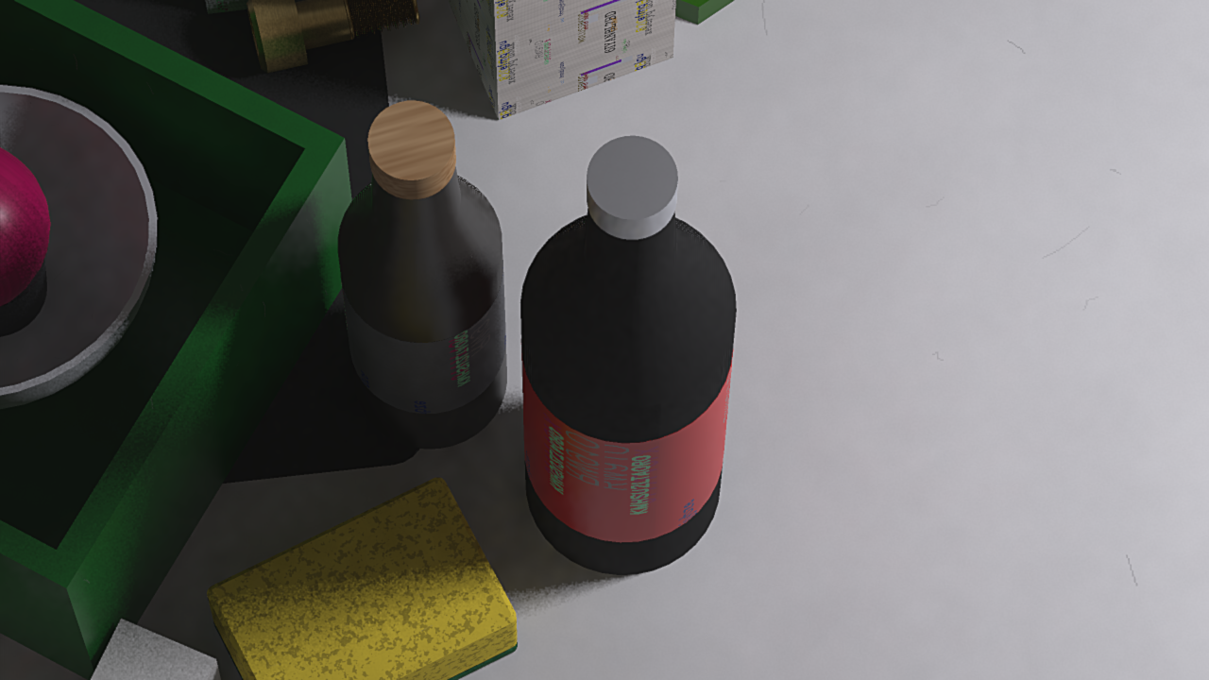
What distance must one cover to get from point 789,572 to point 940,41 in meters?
0.235

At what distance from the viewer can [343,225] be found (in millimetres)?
1663

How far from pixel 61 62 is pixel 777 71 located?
0.292 metres

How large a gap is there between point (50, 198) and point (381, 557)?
0.626ft

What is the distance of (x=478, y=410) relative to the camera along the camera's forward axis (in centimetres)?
176.4

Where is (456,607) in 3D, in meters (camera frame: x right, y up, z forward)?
(-0.056, -0.101, 1.722)

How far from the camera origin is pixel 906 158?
183.3 cm

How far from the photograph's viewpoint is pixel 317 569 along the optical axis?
1.727 m

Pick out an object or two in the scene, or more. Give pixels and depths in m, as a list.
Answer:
- bottle (626, 370): 1.582 m

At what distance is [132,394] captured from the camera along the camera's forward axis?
1788 millimetres

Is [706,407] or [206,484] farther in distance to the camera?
[206,484]

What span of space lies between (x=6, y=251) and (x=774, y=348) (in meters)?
0.317

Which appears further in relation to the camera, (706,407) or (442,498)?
(442,498)

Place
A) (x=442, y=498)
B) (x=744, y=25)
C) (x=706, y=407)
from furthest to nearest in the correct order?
(x=744, y=25) > (x=442, y=498) > (x=706, y=407)

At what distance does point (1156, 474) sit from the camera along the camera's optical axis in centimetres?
178.5

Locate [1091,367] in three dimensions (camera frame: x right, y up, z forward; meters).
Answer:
(0.191, -0.011, 1.801)

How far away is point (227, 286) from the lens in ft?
5.509

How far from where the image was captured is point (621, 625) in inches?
69.35
